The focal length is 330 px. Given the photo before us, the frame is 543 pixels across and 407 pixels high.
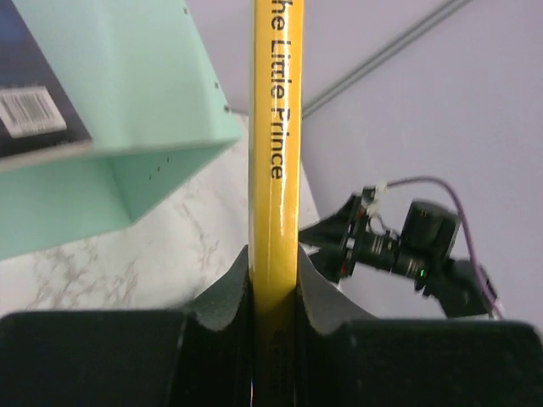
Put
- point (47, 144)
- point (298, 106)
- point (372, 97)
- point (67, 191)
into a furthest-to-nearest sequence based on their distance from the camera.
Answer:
point (372, 97)
point (67, 191)
point (47, 144)
point (298, 106)

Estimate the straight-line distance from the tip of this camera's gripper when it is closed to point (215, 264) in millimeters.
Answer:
590

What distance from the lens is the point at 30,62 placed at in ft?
0.77

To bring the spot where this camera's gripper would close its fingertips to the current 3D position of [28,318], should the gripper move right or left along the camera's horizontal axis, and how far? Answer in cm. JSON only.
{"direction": "left", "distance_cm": 2.4}

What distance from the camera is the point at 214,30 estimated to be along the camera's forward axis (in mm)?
628

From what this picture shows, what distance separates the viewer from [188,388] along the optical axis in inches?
1.77

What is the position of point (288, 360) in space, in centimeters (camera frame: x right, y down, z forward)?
(0.4, 4.5, 9.6)

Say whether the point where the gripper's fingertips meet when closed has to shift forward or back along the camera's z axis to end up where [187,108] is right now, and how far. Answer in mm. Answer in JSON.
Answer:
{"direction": "forward", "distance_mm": 192}

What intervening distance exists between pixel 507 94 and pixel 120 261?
84.7cm

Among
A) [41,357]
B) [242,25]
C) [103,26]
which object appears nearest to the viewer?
[41,357]

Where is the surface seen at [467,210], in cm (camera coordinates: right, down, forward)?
(44.4, 1.4, 77.0)

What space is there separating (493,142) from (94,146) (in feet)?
2.56

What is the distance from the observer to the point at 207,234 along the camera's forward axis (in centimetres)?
72.6

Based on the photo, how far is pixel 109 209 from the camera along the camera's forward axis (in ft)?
1.89

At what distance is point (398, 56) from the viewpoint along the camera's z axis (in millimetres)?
849

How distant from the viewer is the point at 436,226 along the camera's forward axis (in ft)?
1.49

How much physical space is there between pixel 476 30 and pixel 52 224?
36.03 inches

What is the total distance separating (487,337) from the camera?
32 mm

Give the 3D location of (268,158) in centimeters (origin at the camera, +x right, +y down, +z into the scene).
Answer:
(-0.2, -1.3, 9.1)

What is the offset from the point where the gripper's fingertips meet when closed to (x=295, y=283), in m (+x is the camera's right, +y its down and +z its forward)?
(0.007, 0.004, -0.053)

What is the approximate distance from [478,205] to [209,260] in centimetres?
61.8

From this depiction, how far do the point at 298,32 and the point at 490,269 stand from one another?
0.83 meters

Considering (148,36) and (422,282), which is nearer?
(148,36)

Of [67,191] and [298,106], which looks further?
[67,191]

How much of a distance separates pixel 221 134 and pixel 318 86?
0.66 meters

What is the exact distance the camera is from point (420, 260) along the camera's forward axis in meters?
0.47

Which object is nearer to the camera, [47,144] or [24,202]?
[47,144]
